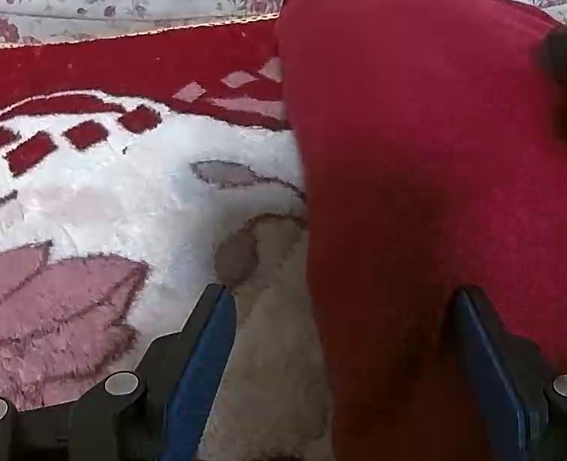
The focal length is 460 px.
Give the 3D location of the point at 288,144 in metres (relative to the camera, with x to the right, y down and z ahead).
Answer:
(0.002, -0.042, 0.225)

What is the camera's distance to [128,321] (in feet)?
0.53

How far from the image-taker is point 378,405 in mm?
110

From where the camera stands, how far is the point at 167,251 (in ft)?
0.60

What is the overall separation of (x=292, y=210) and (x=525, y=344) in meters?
0.13

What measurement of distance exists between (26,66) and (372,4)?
0.815 feet

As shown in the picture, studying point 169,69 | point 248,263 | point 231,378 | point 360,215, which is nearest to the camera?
point 360,215

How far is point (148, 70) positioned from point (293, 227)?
157 mm

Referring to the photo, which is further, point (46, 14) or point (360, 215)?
point (46, 14)

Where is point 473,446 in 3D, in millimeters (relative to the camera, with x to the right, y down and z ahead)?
(43, 53, 95)

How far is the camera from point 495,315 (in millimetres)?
94

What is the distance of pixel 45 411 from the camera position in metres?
0.08

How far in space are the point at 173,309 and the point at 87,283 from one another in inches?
1.49

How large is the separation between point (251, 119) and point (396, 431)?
0.18 metres

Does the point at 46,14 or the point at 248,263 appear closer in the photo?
the point at 248,263

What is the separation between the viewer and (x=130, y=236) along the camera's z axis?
0.613ft

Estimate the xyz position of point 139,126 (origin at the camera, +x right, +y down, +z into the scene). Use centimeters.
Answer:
(-7.8, -5.3, 23.4)

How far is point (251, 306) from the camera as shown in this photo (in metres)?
0.17

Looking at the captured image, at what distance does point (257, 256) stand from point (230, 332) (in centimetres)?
6.7

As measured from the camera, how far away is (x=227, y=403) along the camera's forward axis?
0.15 meters

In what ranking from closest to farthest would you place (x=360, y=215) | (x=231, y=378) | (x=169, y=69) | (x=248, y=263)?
(x=360, y=215) → (x=231, y=378) → (x=248, y=263) → (x=169, y=69)

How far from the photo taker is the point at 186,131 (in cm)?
23.2

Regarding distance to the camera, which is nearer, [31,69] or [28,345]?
[28,345]
